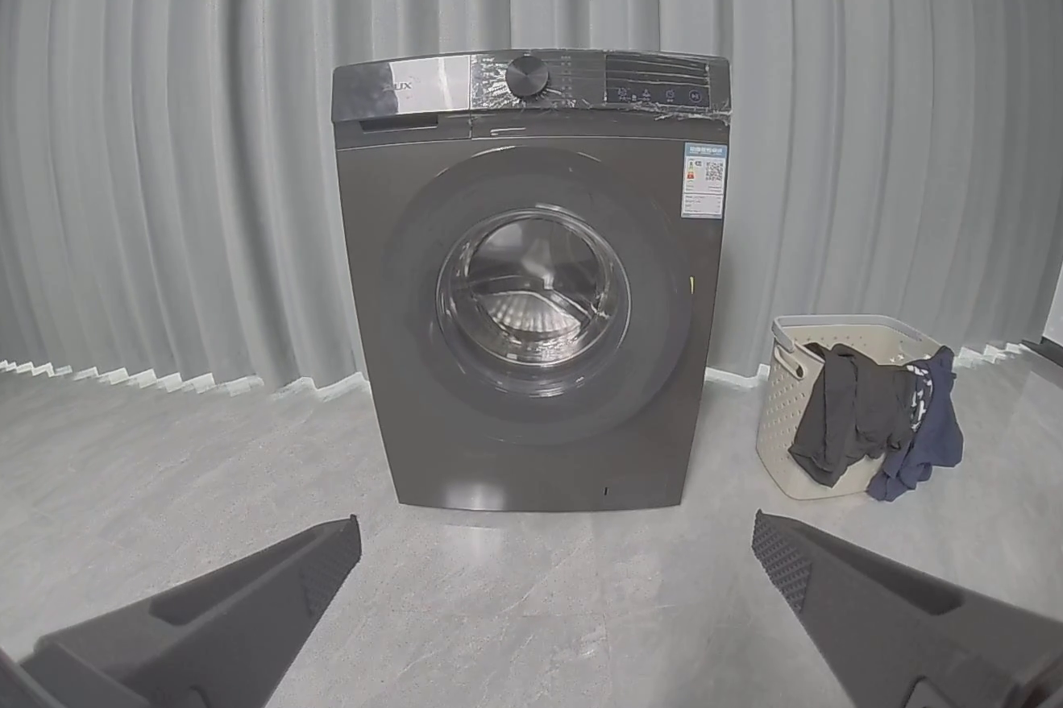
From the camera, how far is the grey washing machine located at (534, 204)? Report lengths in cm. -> I'd estimate 57.5 cm.
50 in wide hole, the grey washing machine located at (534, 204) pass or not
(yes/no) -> Yes
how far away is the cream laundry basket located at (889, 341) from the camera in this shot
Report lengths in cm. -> I'd say 87.4 cm.
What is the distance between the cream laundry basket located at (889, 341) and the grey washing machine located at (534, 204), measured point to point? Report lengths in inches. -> 37.5 in
